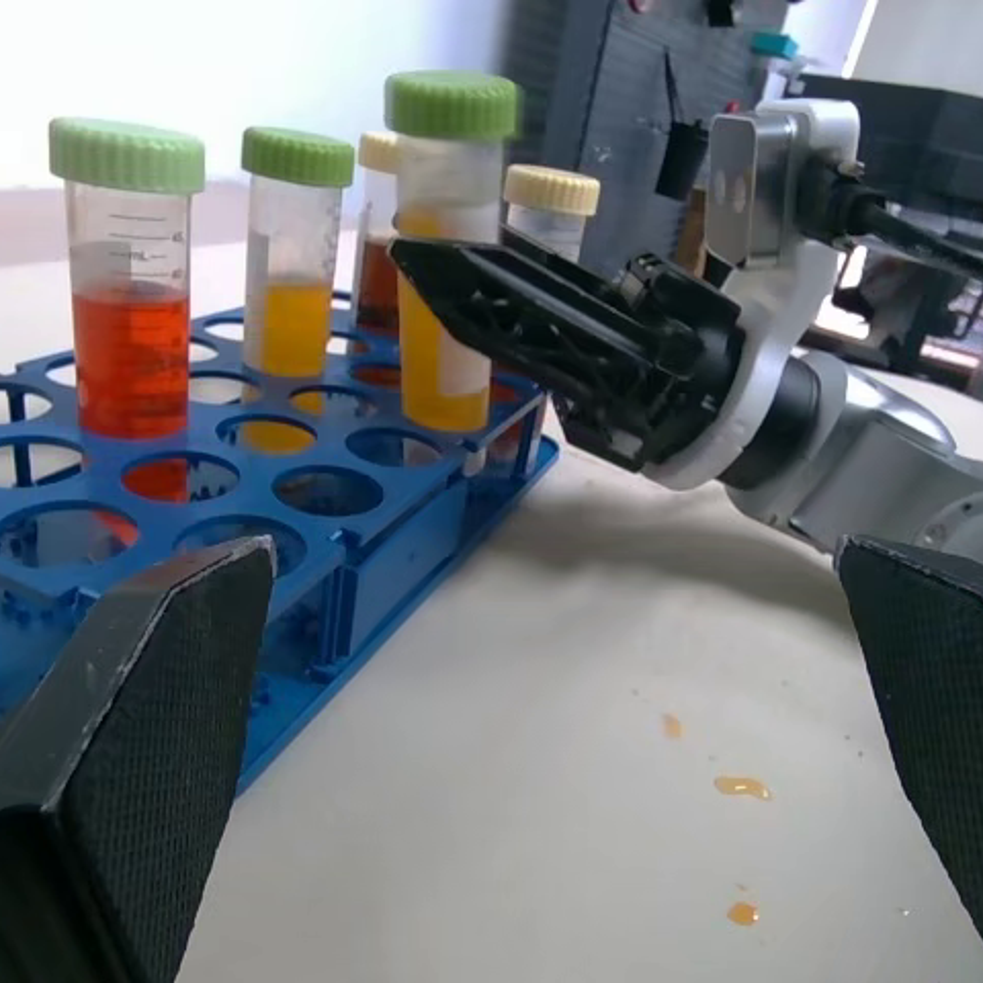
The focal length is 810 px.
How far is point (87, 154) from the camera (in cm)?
18.4
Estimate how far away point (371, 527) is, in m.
0.196
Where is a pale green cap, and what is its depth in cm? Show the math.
Pixel: (93, 152)
Edge pixels: (49, 148), (204, 165)
Span in the image = sqrt((204 - 49)**2 + (165 - 148)**2) = 156 px
Real span ~ 3.5 cm
Distance from the camera = focal length * real span / span in the image = 810 * 3.5 / 156 = 18.2 cm
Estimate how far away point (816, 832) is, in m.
0.195
